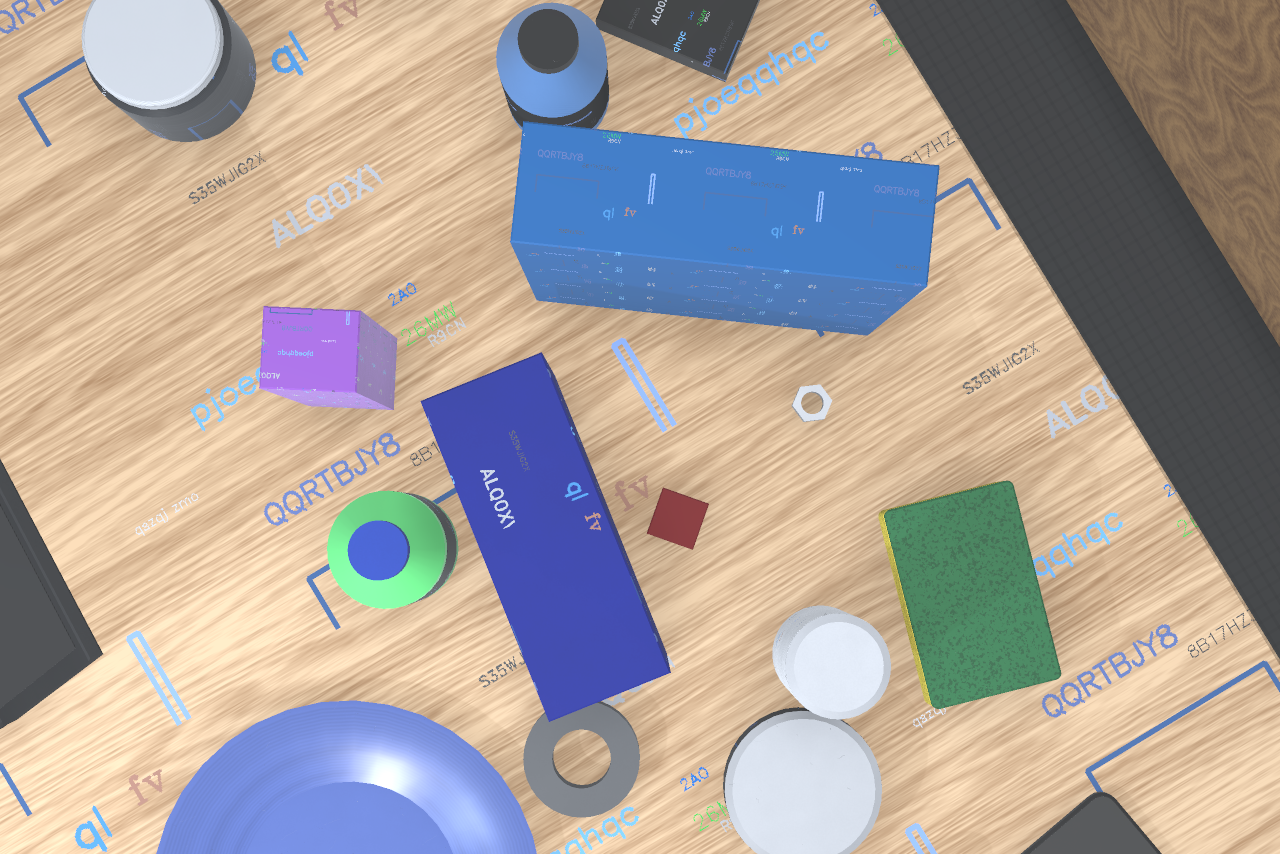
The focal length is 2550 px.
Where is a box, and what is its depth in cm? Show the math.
Location: (547, 536)
Opposite edges: (483, 376), (611, 696)
Size in pixels = sqrt((611 - 483)**2 + (696 - 376)**2) = 345 px
True size ~ 16.5 cm
Depth = focal length * true size / size in pixels = 2550 * 16.5 / 345 = 122.0 cm
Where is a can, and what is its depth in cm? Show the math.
Location: (802, 785)
Opposite edges: (723, 780), (880, 780)
Size in pixels = 880 - 723 = 157 px
True size ~ 8.4 cm
Depth = focal length * true size / size in pixels = 2550 * 8.4 / 157 = 136.4 cm
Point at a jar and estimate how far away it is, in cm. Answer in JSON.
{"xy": [170, 64], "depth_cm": 131.3}
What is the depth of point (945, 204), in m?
1.422
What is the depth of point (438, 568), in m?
1.315
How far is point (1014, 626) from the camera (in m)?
1.374
